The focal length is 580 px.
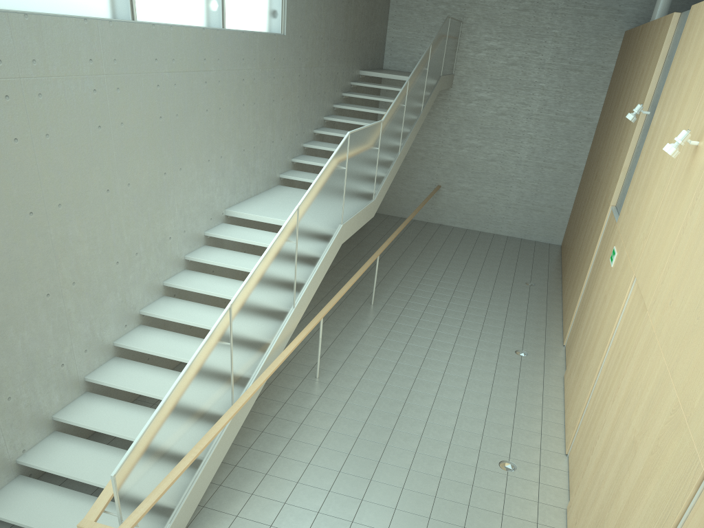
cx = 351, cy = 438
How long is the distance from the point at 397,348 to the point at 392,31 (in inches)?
331

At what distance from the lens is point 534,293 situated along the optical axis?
421 inches

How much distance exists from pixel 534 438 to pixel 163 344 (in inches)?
164

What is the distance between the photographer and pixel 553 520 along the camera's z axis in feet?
18.1

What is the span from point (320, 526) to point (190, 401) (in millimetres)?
1575

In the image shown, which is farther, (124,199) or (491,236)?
(491,236)

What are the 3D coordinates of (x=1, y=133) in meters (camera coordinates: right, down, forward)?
(-2.44, -2.12, 4.07)

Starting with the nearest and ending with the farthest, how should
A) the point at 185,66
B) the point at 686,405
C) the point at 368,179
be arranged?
the point at 686,405, the point at 185,66, the point at 368,179

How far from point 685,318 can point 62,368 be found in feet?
16.2

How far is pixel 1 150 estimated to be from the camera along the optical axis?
4105 millimetres

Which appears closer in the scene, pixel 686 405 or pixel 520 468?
pixel 686 405

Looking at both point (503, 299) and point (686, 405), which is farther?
point (503, 299)

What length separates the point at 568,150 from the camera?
12546 mm

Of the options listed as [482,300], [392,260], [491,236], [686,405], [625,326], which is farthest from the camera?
[491,236]

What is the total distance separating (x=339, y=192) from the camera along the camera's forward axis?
6749 millimetres

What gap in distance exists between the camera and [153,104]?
5.58 m

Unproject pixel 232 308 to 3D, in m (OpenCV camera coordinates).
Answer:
(-0.97, -1.06, 4.74)

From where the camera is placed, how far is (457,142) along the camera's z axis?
42.9 ft

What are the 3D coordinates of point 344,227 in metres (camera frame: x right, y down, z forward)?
(-0.10, -2.61, 7.19)

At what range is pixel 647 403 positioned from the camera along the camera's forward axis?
389cm

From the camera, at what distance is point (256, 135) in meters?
7.75

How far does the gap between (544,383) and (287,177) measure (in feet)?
16.0

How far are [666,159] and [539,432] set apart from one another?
2942mm
